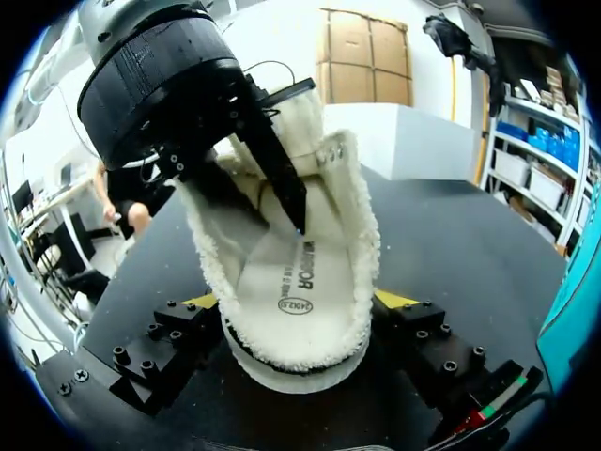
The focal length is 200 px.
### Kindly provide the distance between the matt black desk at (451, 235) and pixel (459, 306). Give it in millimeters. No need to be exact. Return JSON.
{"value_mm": 106}

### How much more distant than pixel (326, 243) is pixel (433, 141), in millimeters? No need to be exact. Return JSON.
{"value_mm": 182}

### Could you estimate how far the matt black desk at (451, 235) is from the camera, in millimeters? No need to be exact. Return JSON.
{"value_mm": 181}

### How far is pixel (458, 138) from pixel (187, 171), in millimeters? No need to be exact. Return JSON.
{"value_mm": 504}

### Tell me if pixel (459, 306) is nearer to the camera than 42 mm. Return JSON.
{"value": false}

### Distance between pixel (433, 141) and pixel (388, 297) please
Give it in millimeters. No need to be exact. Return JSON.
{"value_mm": 366}

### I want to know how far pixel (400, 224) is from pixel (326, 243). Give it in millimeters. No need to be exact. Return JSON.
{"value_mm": 124}

